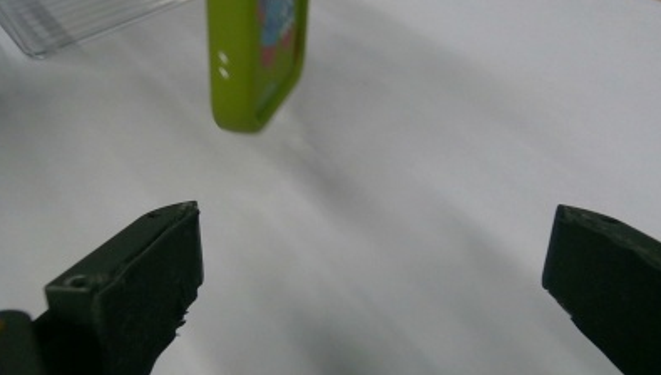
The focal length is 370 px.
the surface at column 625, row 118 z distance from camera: 203mm
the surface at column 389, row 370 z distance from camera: 132mm
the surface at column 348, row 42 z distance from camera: 246mm
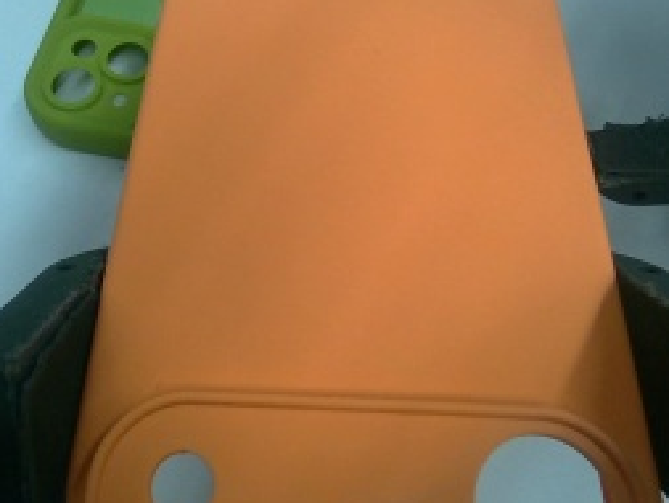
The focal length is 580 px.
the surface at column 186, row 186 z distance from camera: 79mm
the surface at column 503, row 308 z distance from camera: 76mm
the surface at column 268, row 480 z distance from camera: 65mm
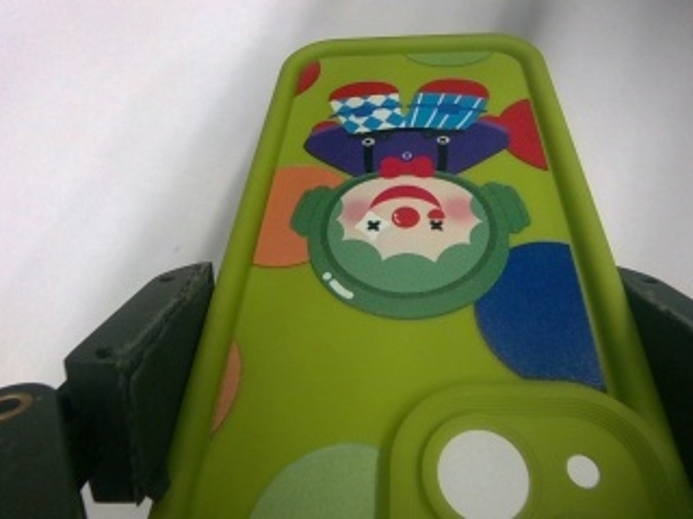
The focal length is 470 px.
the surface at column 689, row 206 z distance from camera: 200mm
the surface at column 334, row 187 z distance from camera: 98mm
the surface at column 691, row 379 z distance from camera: 63mm
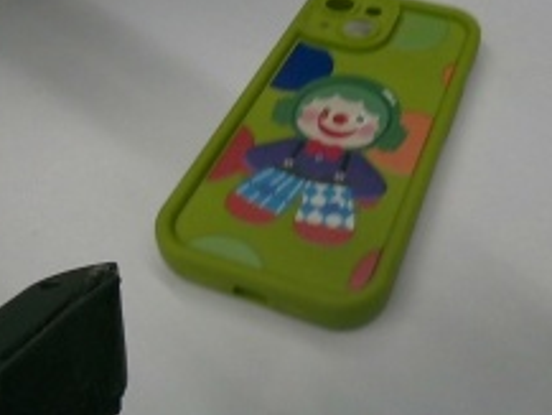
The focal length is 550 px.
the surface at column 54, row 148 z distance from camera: 218mm
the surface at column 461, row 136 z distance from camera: 201mm
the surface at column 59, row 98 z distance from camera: 236mm
